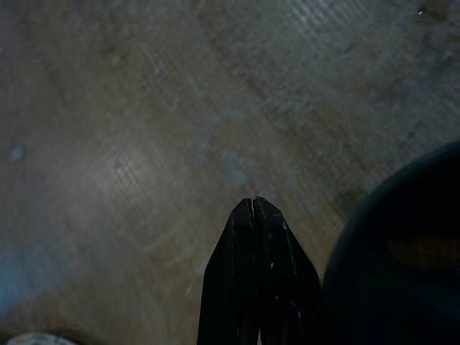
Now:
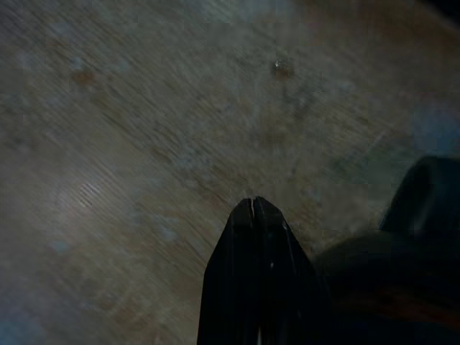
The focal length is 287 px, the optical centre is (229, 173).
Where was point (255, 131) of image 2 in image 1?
[375, 79]
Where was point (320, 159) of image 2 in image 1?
[449, 128]
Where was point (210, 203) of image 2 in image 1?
[296, 152]
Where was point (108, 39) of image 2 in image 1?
out of view
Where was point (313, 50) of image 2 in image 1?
out of view
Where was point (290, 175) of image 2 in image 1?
[404, 139]
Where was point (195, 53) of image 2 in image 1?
out of view
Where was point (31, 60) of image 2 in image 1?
out of view
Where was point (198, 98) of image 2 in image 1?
[317, 32]
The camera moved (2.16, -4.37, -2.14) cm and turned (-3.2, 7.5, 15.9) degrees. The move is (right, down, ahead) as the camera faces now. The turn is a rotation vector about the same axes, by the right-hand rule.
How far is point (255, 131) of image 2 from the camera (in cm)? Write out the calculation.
Same point in image 1: (375, 79)
Lens distortion: small
With the camera's turn undone = (375, 79) rotated by (3.2, -7.5, -15.9) degrees = (302, 36)
Parallax in y = 36 − 131 = -95 px
Pixels from centre = 36 − 173 = -137 px
Depth = (focal length × move down − pixels from centre × move ahead) ÷ parallax = (287 × (-4.37) − (-137) × (-2.14)) ÷ (-95) = (-1254.19 − 293.18) ÷ (-95) = -1547.37 ÷ (-95) = 16.3 cm
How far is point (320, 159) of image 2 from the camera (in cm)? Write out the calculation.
Same point in image 1: (449, 128)
Lens distortion: small
With the camera's turn undone = (449, 128) rotated by (3.2, -7.5, -15.9) degrees = (377, 66)
Parallax in y = 66 − 159 = -93 px
Pixels from centre = 66 − 173 = -107 px
Depth = (focal length × move down − pixels from centre × move ahead) ÷ parallax = (287 × (-4.37) − (-107) × (-2.14)) ÷ (-93) = (-1254.19 − 228.98) ÷ (-93) = -1483.17 ÷ (-93) = 15.9 cm
